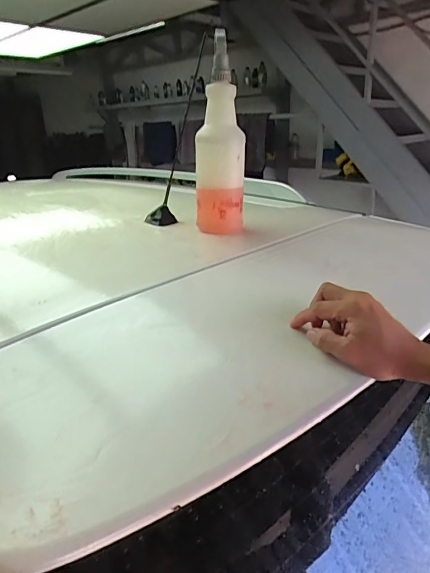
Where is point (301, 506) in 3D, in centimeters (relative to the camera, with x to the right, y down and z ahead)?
(8.4, 21.3, 41.1)

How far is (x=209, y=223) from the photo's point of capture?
2.453 ft

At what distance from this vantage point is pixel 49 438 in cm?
33.3

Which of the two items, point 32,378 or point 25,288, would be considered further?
point 25,288

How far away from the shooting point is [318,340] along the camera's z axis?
1.410 feet

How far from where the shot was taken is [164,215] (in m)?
0.82

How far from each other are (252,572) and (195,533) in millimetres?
59

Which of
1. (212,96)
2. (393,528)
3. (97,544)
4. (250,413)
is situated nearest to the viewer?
(97,544)

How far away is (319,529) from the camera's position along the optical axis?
40.3 centimetres

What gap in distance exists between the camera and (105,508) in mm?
284

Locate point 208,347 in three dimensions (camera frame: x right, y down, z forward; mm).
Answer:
(-7, 61, 424)

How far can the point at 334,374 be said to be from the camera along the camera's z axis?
1.330 feet

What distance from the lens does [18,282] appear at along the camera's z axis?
4.358 feet

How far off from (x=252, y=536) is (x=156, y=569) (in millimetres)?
89

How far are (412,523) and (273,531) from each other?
168 mm

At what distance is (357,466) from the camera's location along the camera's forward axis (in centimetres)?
45.8

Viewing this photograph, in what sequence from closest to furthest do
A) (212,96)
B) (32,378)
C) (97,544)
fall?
(97,544) → (32,378) → (212,96)

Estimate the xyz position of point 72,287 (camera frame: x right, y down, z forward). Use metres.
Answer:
(-0.474, 0.005, 1.407)

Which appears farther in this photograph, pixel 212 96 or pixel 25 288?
pixel 25 288

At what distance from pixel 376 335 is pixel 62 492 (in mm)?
293

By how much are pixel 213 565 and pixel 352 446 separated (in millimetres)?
199

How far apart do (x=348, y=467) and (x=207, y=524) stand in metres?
0.17

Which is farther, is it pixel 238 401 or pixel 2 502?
pixel 238 401
